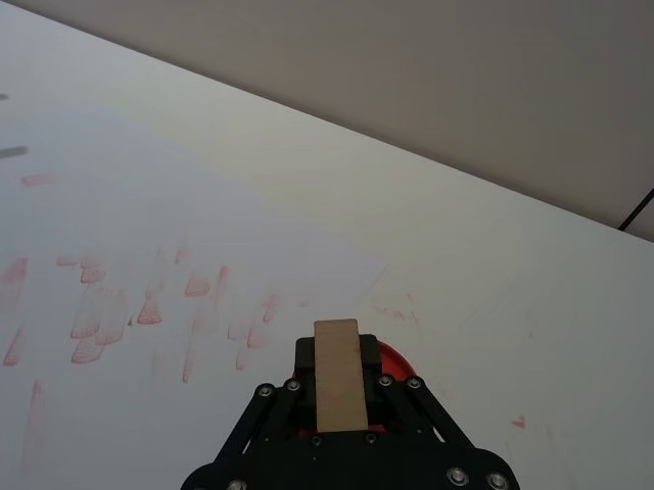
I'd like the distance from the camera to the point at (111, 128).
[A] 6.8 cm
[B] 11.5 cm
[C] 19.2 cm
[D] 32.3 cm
[D] 32.3 cm
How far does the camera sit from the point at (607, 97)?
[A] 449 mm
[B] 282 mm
[B] 282 mm
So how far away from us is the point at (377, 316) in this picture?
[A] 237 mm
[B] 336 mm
[A] 237 mm
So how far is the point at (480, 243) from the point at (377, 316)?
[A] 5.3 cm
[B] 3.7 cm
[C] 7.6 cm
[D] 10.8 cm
[D] 10.8 cm
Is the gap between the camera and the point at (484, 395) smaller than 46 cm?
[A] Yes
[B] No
[A] Yes
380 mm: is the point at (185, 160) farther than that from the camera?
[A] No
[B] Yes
[A] No
